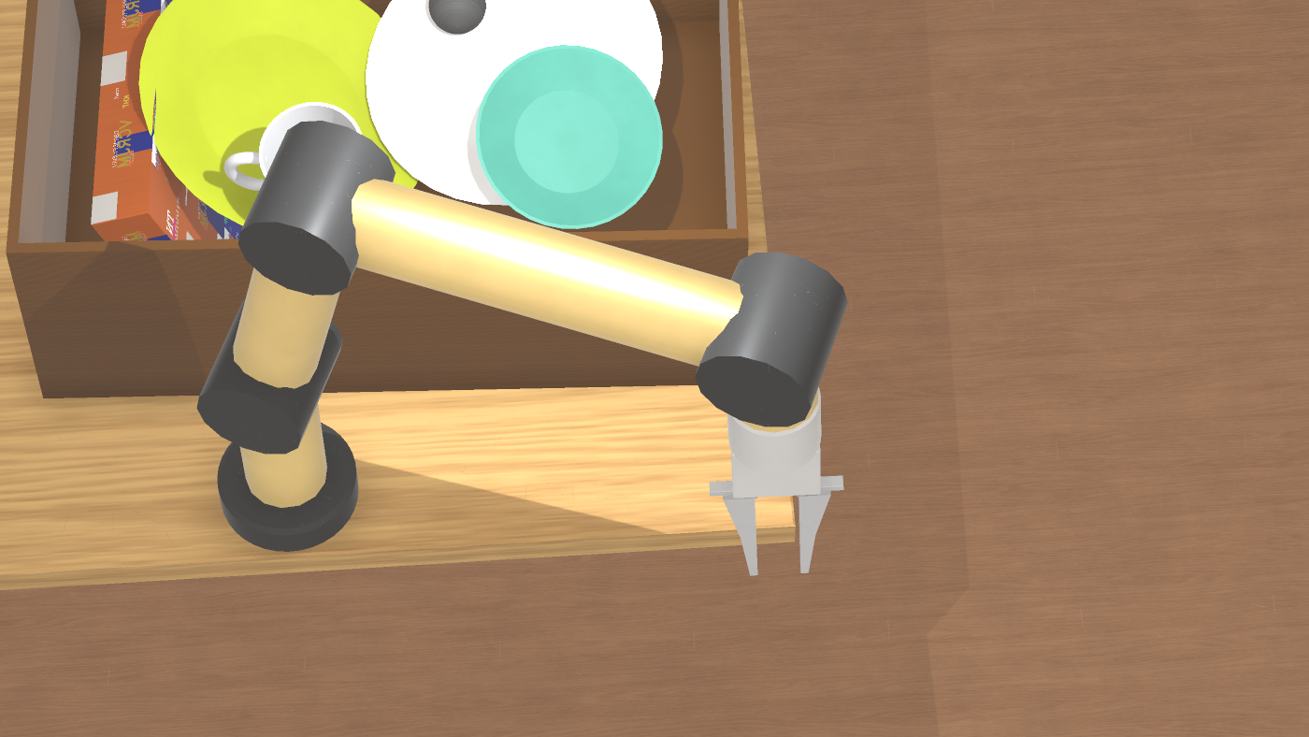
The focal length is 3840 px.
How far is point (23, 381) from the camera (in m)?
3.296
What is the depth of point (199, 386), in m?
3.276
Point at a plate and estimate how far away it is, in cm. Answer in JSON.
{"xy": [568, 137], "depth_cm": 322.0}
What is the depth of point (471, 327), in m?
3.209
